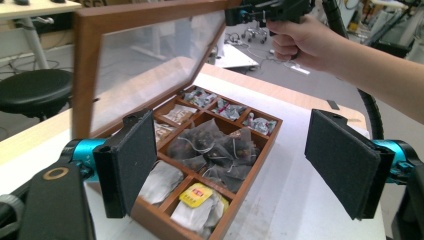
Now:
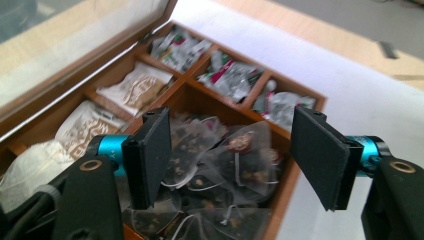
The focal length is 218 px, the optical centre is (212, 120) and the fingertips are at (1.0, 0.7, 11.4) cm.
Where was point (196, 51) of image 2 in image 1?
[209, 99]
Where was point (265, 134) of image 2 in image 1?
[248, 133]
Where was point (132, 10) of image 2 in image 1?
[173, 78]
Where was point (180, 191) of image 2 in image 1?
[205, 156]
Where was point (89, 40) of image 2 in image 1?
[154, 91]
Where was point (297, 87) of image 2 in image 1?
[266, 115]
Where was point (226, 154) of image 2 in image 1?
[228, 141]
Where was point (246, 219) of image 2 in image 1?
[239, 171]
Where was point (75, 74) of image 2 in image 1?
[146, 107]
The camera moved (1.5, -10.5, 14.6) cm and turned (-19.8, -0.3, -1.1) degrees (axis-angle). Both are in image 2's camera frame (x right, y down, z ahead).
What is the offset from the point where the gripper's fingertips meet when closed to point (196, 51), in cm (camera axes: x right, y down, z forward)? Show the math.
Match in image 1: (209, 99)
Lens distortion: small
With the camera's turn undone = (209, 99) rotated by (19.8, 0.3, 1.1) degrees = (211, 17)
Disparity in y = 17 − 51 = -34 px
Pixels from centre = 17 − 120 = -103 px
Depth = (focal length × move down − pixels from centre × move ahead) / disparity = (218 × (-10.5) − (-103) × 14.6) / (-34) = (-2289 − (-1503.8)) / (-34) = -785.2 / (-34) = 23.1 cm
Right of the camera = (x − centre x) × depth / focal length = (196 − 212) × 23.1 / 218 = -1.7 cm
Down from the camera = (y − centre y) × depth / focal length = (51 − 120) × 23.1 / 218 = -7.3 cm
From the fingertips = (right, down, depth) − fingertips = (-1.7, -7.3, 23.1) − (1.0, 0.7, 11.4) = (-2.7, -8.0, 11.7) cm
Would closing now pinch that exact spot? no
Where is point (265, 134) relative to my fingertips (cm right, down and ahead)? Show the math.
Match in image 1: (248, 133)
Lens distortion: small
With the camera's turn undone = (248, 133) rotated by (19.8, 0.3, 1.1) degrees = (251, 57)
Disparity in y = 57 − 134 = -77 px
Pixels from centre = 57 − 120 = -63 px
Depth = (focal length × move down − pixels from centre × move ahead) / disparity = (218 × (-10.5) − (-63) × 14.6) / (-77) = (-2289 − (-919.8)) / (-77) = -1369.2 / (-77) = 17.8 cm
Right of the camera = (x − centre x) × depth / focal length = (265 − 212) × 17.8 / 218 = 4.3 cm
Down from the camera = (y − centre y) × depth / focal length = (134 − 120) × 17.8 / 218 = 1.1 cm
From the fingertips = (right, down, depth) − fingertips = (4.3, 1.1, 17.8) − (1.0, 0.7, 11.4) = (3.3, 0.4, 6.4) cm
Would closing now pinch that exact spot? no
